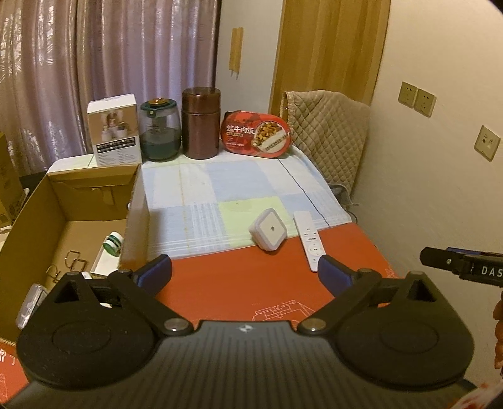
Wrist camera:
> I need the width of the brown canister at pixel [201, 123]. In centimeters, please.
10.9
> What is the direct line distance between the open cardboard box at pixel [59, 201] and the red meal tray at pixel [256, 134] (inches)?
21.6
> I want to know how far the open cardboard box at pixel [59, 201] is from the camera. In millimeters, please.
377
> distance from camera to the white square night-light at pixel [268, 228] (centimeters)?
41.5
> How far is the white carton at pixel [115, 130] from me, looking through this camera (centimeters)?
51.0
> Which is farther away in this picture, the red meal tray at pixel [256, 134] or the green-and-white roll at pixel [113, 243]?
red meal tray
